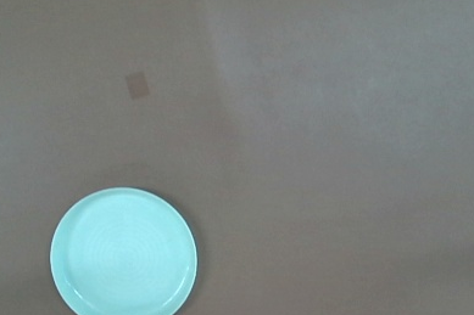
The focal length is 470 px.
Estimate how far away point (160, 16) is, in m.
0.569
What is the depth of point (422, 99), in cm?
58.4
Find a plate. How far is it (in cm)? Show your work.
Position in the image: (123, 259)
Opposite edges: (50, 259), (196, 259)
Apparent size = 196 − 50 = 146 px
Actual size ≈ 18.7 cm
Distance from the camera = focal length × actual size / apparent size = 470 × 18.7 / 146 = 60.2 cm
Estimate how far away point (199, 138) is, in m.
0.591
